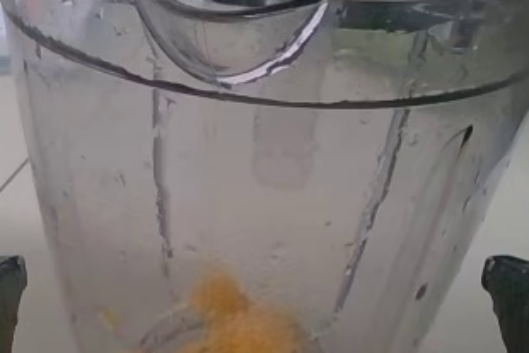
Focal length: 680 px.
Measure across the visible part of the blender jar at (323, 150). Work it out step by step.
Actual size ≈ 10.2 cm
Edge pixels: (39, 202), (523, 115)
Size in the image = √((523 − 39)² + (202 − 115)²) = 492 px
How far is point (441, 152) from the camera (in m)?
0.117
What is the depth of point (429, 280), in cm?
15.2
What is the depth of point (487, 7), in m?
0.098
